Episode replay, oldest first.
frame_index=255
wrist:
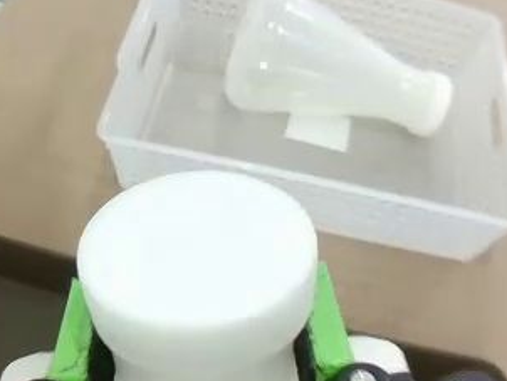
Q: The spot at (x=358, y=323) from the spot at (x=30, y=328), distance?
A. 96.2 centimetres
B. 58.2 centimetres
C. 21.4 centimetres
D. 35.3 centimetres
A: C
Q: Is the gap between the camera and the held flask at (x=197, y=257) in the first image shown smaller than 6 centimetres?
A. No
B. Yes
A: A
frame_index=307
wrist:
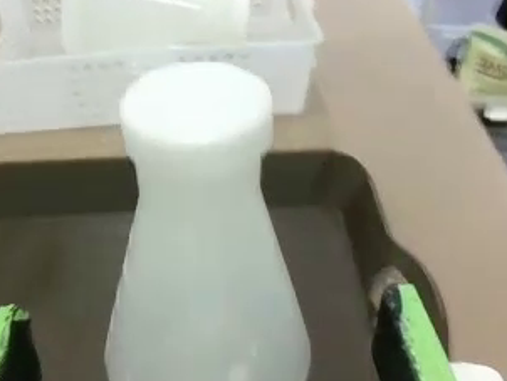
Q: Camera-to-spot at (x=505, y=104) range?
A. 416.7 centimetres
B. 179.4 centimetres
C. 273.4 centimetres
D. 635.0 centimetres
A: B
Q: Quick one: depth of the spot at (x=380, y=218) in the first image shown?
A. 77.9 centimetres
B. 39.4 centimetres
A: B
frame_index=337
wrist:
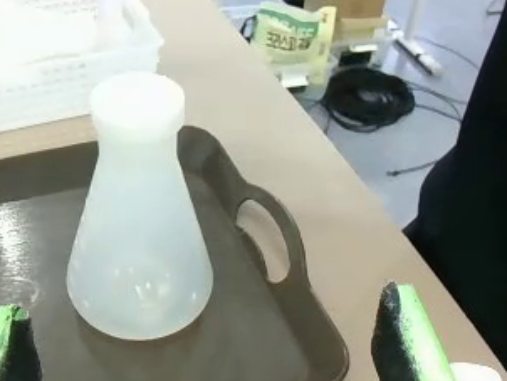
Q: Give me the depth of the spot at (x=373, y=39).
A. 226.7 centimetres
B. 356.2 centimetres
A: A
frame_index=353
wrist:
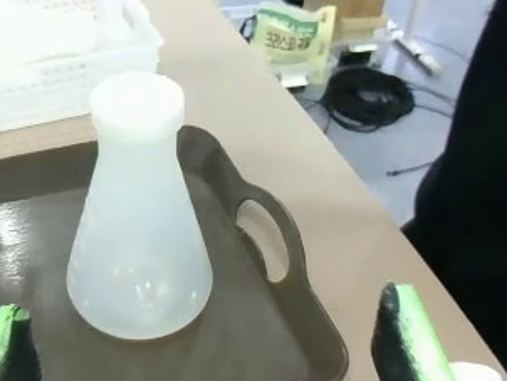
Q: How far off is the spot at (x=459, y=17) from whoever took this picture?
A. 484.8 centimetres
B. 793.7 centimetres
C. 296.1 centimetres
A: C
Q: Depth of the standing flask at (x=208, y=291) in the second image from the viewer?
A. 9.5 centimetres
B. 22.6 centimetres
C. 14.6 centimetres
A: B
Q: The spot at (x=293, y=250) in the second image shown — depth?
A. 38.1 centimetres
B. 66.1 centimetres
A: A
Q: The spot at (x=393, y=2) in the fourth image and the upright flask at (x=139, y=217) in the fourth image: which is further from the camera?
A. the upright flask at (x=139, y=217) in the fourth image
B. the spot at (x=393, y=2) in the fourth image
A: B
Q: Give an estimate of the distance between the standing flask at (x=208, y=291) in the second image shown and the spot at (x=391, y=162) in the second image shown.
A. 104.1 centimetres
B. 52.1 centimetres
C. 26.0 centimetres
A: C
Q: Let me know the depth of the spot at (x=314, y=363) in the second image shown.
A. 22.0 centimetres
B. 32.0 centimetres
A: B
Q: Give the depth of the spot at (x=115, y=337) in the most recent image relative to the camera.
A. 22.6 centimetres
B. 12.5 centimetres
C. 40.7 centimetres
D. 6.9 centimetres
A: C
